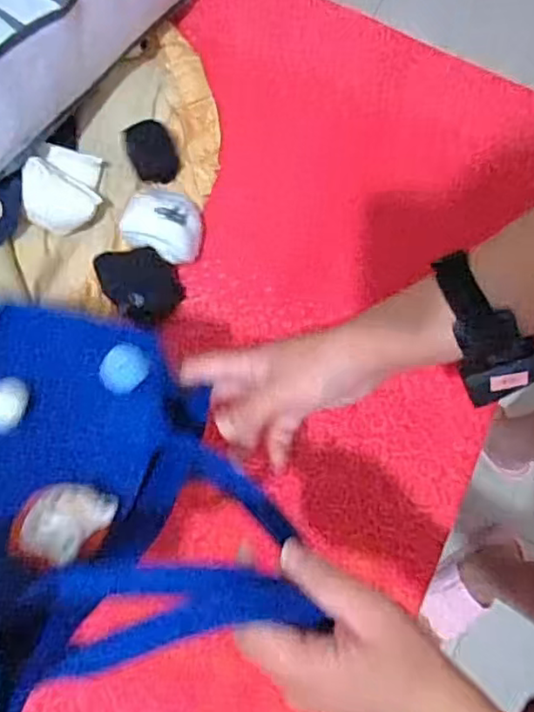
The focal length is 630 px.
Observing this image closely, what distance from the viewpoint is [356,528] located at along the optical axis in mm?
639

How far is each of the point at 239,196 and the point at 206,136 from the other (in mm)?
81

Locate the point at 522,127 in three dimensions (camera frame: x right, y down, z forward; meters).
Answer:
(0.291, -0.261, 0.731)

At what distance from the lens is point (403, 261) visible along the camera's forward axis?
700 mm

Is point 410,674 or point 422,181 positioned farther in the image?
point 422,181

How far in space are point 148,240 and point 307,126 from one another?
244mm

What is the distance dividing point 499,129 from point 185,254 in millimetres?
390

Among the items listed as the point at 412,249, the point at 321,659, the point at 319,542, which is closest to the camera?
the point at 321,659

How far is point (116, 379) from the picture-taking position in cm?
42.0

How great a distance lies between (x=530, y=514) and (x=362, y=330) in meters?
0.790

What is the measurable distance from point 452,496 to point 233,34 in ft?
1.898

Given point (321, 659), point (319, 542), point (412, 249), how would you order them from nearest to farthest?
point (321, 659)
point (319, 542)
point (412, 249)

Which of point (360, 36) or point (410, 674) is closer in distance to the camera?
point (410, 674)

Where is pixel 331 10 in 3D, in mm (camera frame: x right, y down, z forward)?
(76, -408, 744)

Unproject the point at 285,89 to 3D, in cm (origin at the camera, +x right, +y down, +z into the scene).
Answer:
(2.1, -31.4, 74.1)

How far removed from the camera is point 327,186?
726mm

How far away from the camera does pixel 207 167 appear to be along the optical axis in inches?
28.24

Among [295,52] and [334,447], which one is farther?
[295,52]

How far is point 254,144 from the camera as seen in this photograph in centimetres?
73.4

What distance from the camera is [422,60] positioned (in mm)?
748

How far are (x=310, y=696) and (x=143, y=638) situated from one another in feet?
0.275

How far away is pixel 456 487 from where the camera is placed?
0.649m

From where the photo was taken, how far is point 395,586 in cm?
62.8
